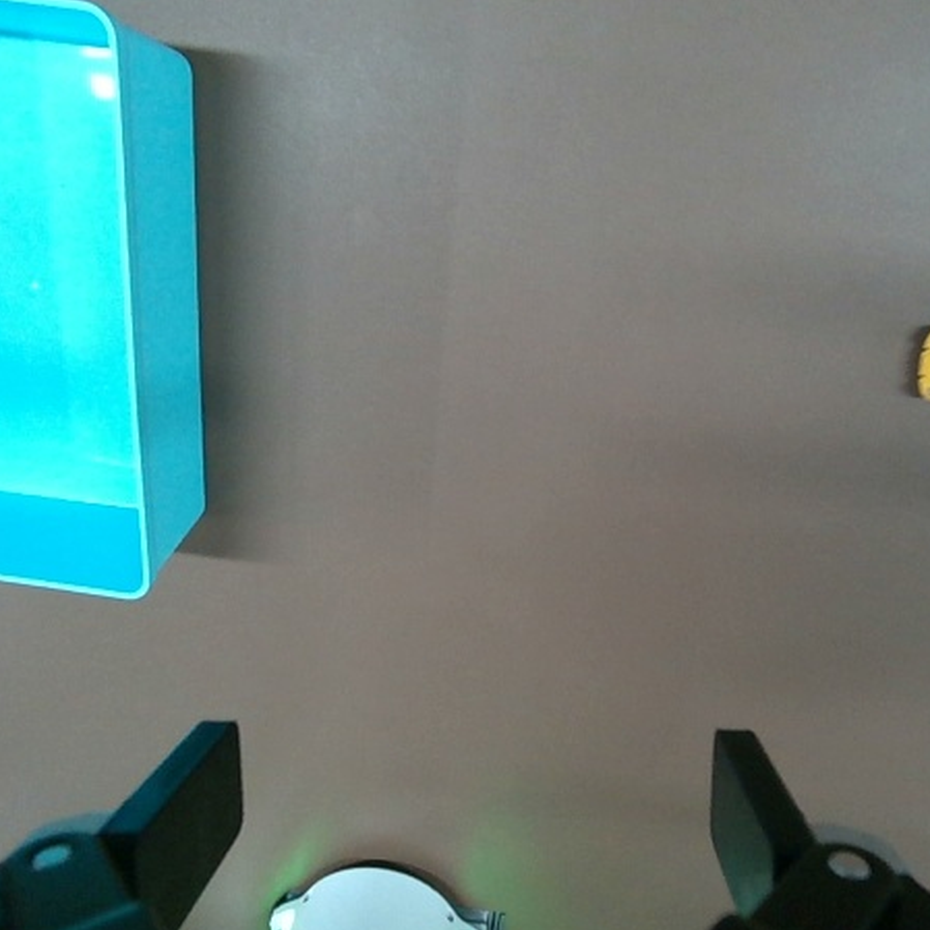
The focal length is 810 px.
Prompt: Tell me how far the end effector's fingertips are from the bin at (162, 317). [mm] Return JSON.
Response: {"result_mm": 397}

